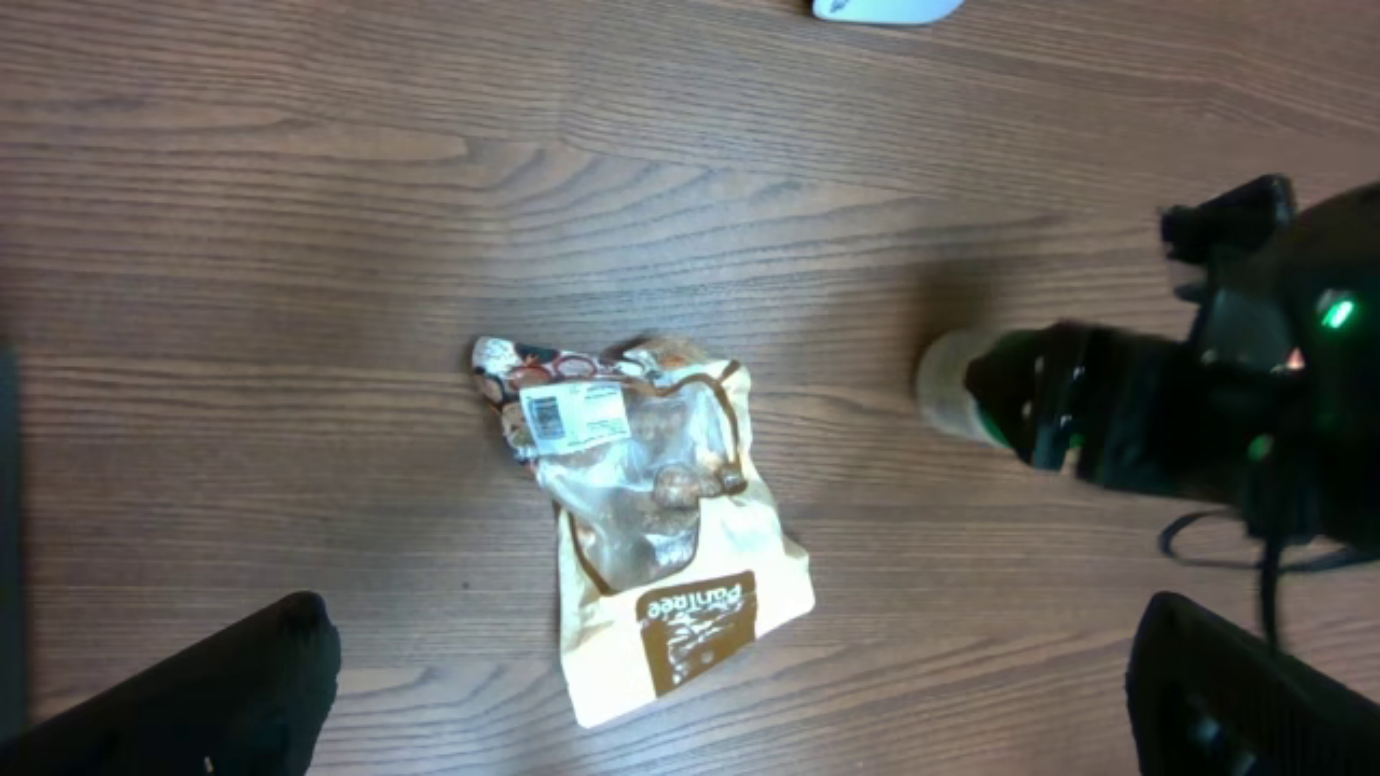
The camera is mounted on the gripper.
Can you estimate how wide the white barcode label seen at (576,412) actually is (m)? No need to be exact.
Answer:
0.05
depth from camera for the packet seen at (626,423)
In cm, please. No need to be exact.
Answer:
35
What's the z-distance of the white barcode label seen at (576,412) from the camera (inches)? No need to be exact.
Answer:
14
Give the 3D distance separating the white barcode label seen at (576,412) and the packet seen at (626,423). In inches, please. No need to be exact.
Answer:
1
